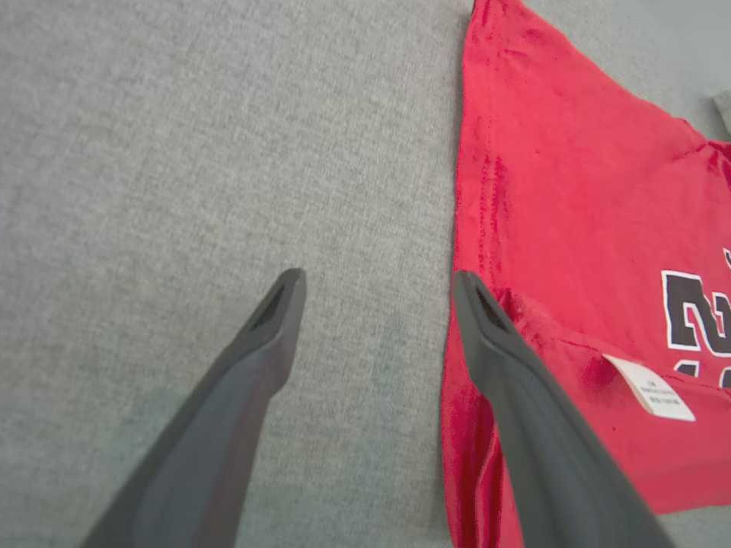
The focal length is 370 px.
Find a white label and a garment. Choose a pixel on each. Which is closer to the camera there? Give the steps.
White label: at (658, 396), depth ≈ 14.9 cm
Garment: at (644, 233), depth ≈ 20.7 cm
Comparison: 14.9 < 20.7
Answer: white label
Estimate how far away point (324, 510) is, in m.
0.126
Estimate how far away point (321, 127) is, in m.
0.141
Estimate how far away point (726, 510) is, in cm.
21.6
